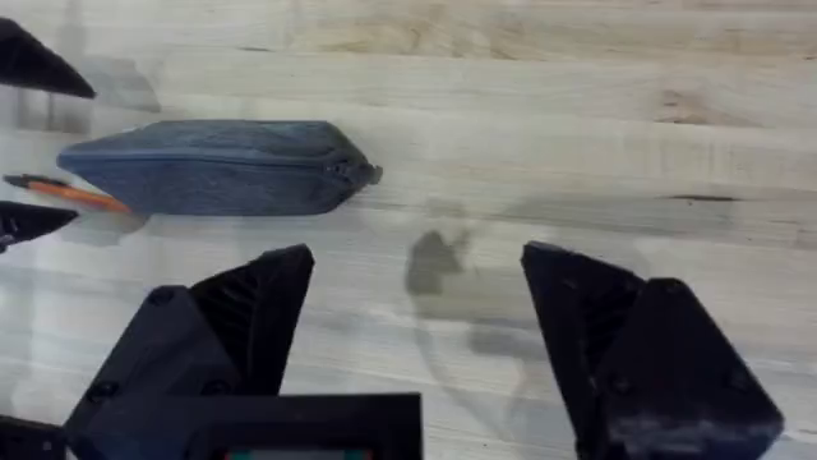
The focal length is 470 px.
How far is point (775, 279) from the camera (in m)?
0.360
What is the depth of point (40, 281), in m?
0.463
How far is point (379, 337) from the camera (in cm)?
40.9
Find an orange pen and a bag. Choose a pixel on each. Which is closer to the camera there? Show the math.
Orange pen: at (46, 185), depth ≈ 45.5 cm
Bag: at (213, 166), depth ≈ 34.2 cm
Compare the depths: 34.2 < 45.5
Closer to the camera: bag
